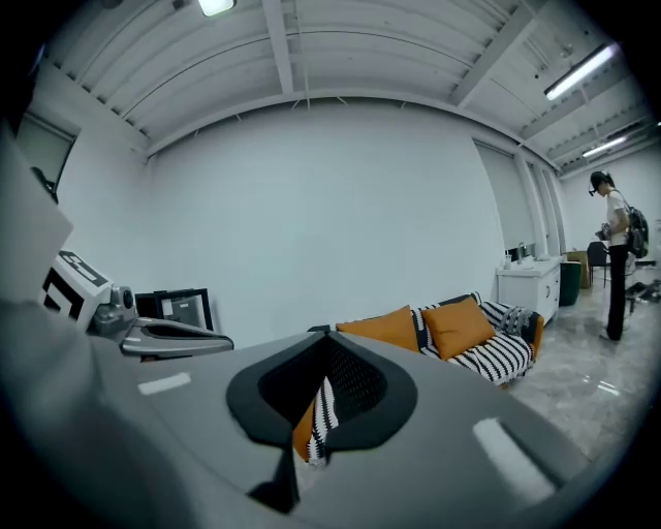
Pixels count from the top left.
Measured from the camera, the spot at pixel (334, 271) is 108.6 centimetres away.
Along the camera's viewing axis, the spot at pixel (265, 199) is 107.3 centimetres out.
The estimated depth of the spot at pixel (229, 159) from the camera is 106.5 centimetres.
Along the camera's viewing axis, the spot at pixel (231, 222) is 106.3 centimetres out.
The distance from the camera to the spot at pixel (309, 186) is 108.5 centimetres.
The range from the camera to the spot at pixel (269, 144) is 107.8 centimetres.
The distance of the spot at pixel (309, 186) from the spot at pixel (229, 159) is about 78.7 centimetres.
